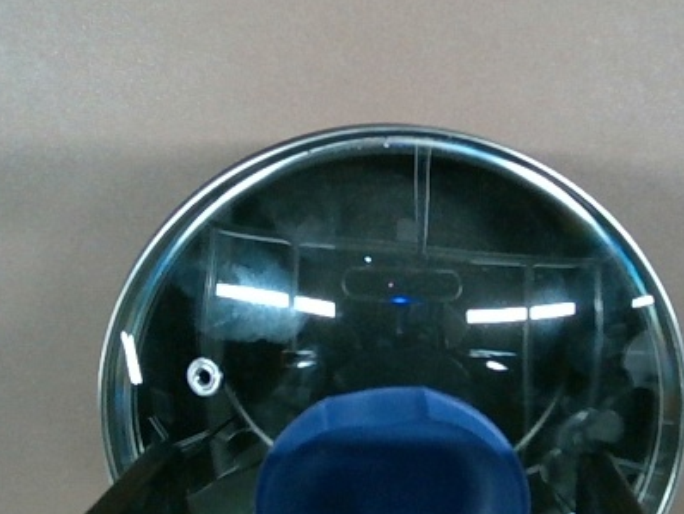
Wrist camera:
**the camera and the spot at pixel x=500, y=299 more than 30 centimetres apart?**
No.

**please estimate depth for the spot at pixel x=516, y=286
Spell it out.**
Nineteen centimetres.

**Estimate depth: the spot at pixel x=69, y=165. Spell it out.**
Twenty-eight centimetres.

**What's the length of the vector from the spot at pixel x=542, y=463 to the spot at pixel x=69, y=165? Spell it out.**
Twenty-one centimetres.

